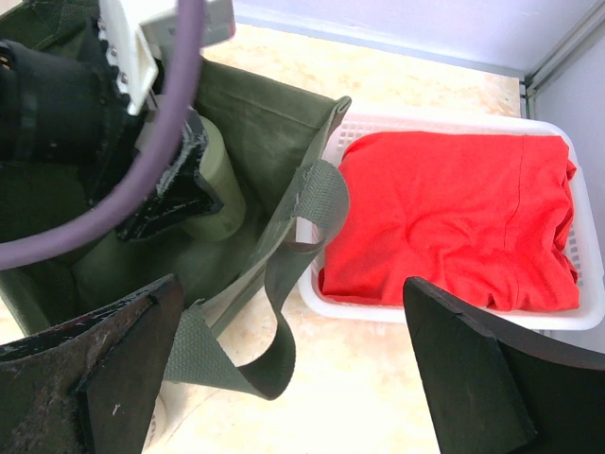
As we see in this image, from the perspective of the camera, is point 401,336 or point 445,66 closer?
point 401,336

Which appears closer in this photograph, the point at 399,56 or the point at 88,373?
the point at 88,373

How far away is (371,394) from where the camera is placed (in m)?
0.456

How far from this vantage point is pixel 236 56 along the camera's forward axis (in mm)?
597

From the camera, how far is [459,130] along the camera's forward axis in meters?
0.480

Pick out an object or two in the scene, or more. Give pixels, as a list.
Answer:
- loose strap handle [283,293]

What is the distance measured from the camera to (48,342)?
0.265 feet

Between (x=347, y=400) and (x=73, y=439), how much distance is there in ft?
1.381

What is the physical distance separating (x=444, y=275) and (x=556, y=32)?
0.470 meters

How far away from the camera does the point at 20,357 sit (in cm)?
7.1

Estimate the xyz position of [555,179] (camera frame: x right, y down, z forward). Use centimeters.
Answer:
(30.5, -6.1, 44.1)

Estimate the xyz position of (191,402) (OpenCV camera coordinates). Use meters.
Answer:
(-0.131, 0.203, 0.435)

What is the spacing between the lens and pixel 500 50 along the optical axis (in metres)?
0.630

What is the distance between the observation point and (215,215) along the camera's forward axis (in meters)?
0.346

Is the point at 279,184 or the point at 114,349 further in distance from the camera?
the point at 279,184

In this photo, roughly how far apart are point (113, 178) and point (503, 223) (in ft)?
1.424

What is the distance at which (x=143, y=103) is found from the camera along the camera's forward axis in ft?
0.607

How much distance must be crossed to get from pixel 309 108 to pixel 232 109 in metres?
0.070
